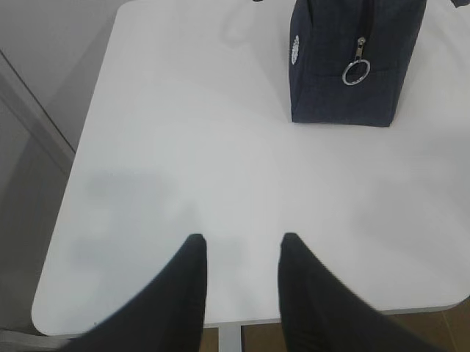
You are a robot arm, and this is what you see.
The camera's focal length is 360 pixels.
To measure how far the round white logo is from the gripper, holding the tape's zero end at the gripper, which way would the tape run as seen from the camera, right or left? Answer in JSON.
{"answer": "right"}
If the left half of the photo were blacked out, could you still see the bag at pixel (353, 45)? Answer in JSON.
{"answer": "yes"}
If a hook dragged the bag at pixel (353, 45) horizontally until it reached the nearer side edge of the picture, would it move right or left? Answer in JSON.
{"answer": "right"}
